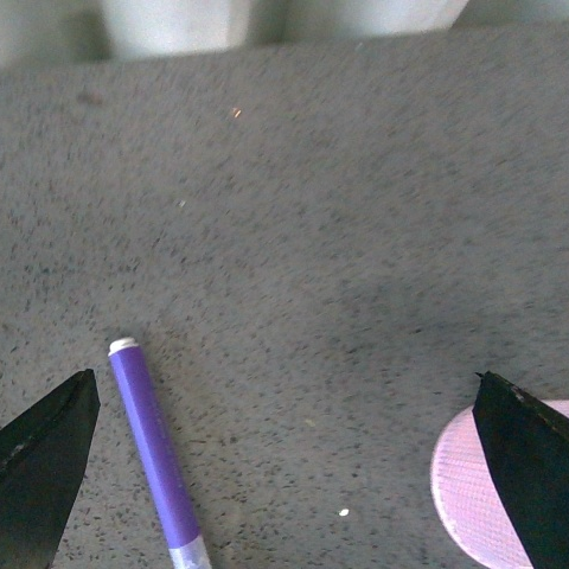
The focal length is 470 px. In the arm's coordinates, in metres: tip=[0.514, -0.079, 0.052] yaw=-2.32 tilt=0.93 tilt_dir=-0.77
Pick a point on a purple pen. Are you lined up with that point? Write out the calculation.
Purple pen: pixel (187, 551)
Going straight down, the gripper lands at: (239, 449)
Gap right in the picture ≈ -0.022 m
Gap up in the picture ≈ -0.044 m
Picture right, in the arm's axes = (cos(yaw), sin(yaw)) = (cos(-2.32), sin(-2.32)) = (-0.681, -0.732)
Picture up, in the arm's axes = (-sin(yaw), cos(yaw)) = (0.732, -0.681)
Move = gap right * picture right + gap up * picture up = -0.022 * (-0.681, -0.732) + (-0.044) * (0.732, -0.681) = (-0.017, 0.046) m
New position = tip + move = (0.514, -0.079) + (-0.017, 0.046) = (0.497, -0.033) m
Length of the move = sqrt((-0.017)^2 + 0.046^2) = 0.049 m
Lined up (within 0.02 m)? 0.049 >= 0.02, so no
